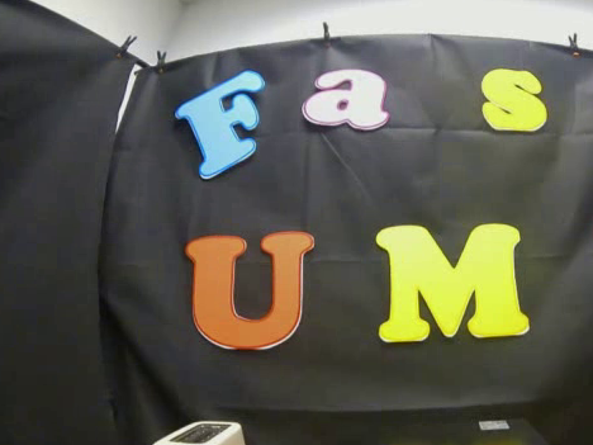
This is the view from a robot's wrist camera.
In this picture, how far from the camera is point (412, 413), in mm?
731 mm, roughly.

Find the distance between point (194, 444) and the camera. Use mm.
I'd estimate 606 mm.

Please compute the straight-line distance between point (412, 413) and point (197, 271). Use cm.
Close to 61.8 cm.

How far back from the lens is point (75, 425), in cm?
Roughly 74.9 cm from the viewpoint.

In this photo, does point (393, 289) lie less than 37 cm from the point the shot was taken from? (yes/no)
No

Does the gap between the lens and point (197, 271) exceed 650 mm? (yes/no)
Yes

